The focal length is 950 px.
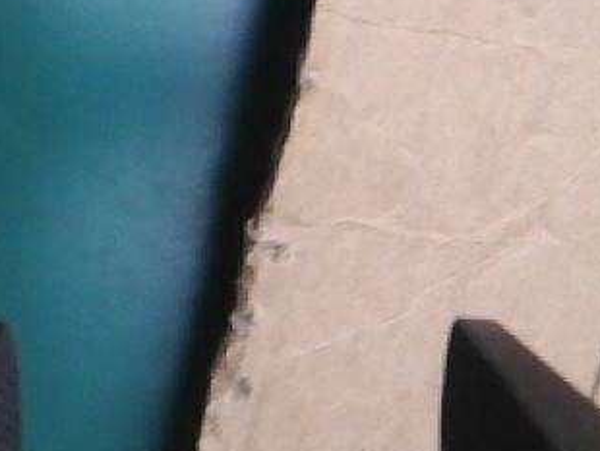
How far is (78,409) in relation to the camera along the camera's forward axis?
20.3 cm

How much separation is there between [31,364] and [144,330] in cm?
2.4

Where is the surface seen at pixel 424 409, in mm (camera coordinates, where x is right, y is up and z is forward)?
(28, -42, 228)

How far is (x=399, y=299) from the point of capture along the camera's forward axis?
216 millimetres

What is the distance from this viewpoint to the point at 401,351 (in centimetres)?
22.1

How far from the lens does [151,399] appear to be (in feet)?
0.679

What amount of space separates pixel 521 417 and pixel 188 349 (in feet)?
0.386

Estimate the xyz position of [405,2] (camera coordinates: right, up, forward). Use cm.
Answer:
(2.1, 4.5, 19.2)

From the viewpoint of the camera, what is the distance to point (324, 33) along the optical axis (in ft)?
0.621

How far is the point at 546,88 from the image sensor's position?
20.9cm

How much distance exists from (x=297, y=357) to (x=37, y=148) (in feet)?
0.242

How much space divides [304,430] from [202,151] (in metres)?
0.070

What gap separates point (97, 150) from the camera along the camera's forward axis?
184 mm

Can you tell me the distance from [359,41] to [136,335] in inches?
3.01

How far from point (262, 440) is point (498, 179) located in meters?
0.078

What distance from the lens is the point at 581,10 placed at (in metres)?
0.205

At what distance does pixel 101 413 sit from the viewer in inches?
8.05

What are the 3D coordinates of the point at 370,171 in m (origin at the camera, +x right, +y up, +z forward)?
(0.015, 0.012, 0.203)
